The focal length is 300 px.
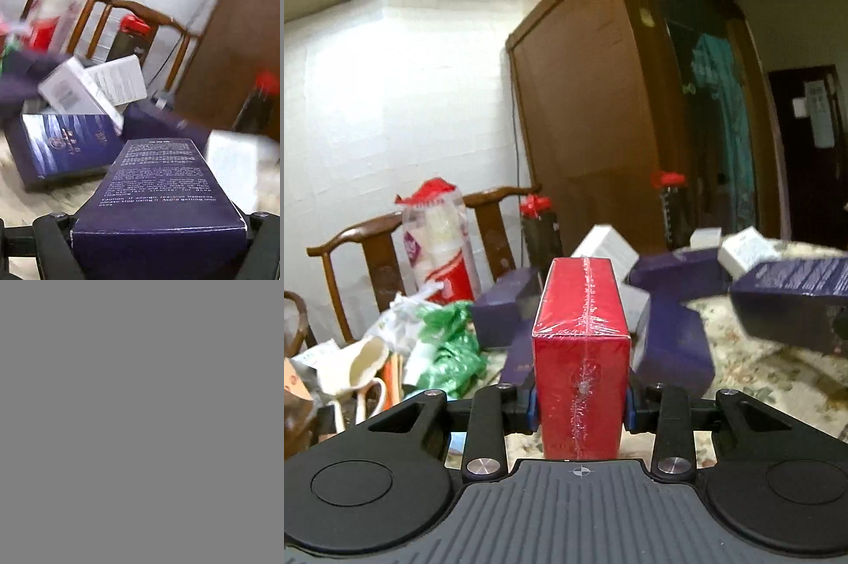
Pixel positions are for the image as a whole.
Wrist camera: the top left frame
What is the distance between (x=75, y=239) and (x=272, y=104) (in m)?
0.619

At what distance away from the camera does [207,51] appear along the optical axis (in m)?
1.397

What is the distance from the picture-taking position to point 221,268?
0.083m

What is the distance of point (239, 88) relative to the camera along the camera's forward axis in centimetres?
102.2

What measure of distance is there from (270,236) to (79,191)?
0.232 meters

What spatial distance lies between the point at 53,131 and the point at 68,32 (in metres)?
0.378

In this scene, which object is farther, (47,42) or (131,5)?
(131,5)

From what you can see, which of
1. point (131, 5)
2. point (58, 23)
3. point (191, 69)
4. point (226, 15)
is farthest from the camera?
point (191, 69)

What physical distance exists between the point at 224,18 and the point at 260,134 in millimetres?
888

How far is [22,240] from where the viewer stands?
85 millimetres

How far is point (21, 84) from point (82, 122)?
0.350ft

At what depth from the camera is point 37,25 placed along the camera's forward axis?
54.5cm

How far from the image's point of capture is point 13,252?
8.4 centimetres

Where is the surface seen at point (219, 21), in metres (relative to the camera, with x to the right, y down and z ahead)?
(0.380, -0.573, 1.357)

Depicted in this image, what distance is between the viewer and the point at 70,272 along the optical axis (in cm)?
6.4

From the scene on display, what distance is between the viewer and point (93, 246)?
8.2 cm

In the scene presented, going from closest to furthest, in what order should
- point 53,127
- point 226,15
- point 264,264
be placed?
point 264,264 < point 53,127 < point 226,15

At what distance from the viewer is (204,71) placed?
1353mm

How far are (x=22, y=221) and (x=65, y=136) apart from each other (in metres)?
0.094

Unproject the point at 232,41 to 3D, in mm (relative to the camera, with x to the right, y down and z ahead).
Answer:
(381, -405, 1174)

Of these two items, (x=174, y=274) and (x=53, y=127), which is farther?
(x=53, y=127)

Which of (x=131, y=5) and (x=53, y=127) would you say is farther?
(x=131, y=5)

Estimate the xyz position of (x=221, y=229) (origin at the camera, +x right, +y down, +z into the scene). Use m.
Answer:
(0.023, 0.026, 0.082)
